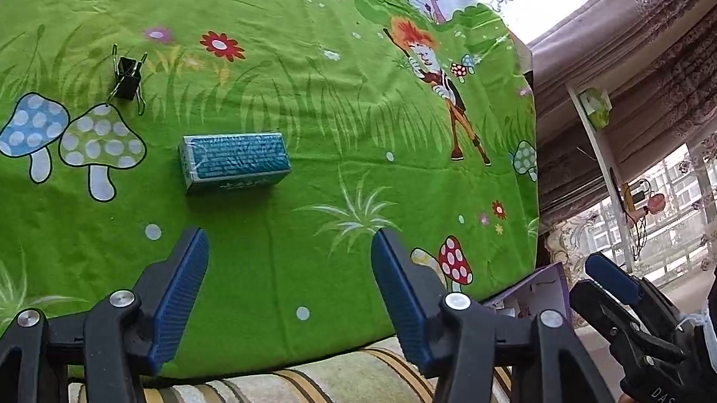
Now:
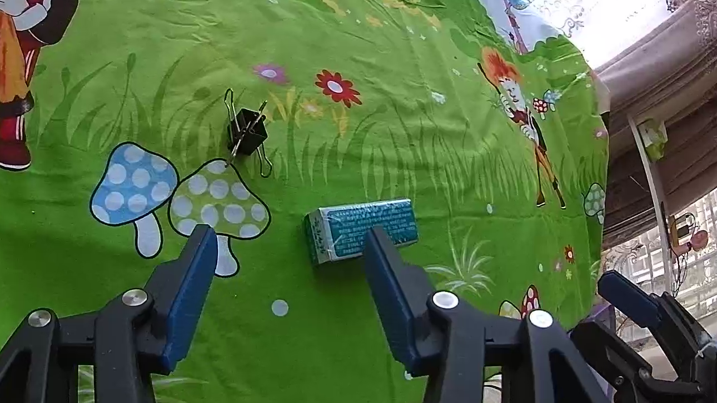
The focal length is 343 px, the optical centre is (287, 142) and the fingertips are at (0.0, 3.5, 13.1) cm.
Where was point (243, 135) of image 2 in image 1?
[121, 80]
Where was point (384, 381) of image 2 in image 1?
[273, 320]
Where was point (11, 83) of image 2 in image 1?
out of view
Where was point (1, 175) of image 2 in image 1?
out of view
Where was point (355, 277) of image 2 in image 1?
[229, 207]
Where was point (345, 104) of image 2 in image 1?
[227, 59]
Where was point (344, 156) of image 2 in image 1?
[222, 101]
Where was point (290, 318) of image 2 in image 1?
[164, 243]
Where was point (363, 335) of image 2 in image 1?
[241, 266]
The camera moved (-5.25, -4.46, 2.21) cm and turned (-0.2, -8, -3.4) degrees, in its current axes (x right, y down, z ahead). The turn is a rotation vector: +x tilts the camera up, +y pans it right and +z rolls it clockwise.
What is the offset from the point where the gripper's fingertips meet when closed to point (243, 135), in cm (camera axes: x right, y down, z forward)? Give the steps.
Same point in image 1: (121, 80)
Lens distortion: too large to triangulate
Depth ≈ 19.9 cm
Right of the camera = (x - centre x) * depth / focal length = (243 - 287) * 19.9 / 343 = -2.6 cm
Down from the camera = (y - centre y) * depth / focal length = (135 - 142) * 19.9 / 343 = -0.4 cm
Offset = (right, down, depth) - fingertips = (-2.6, -0.4, 19.9) - (0.0, 3.5, 13.1) = (-2.6, -3.9, 6.8) cm
Between the fingers? no
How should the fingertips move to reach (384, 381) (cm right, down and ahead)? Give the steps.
Same point in image 1: (273, 320)
Lens distortion: too large to triangulate
Depth ≈ 18.0 cm
Right of the camera ≈ 6.4 cm
Down from the camera ≈ 15.8 cm
Offset = (right, down, depth) - fingertips = (6.4, 15.8, 18.0) - (0.0, 3.5, 13.1) = (6.4, 12.3, 4.9) cm
Between the fingers? no
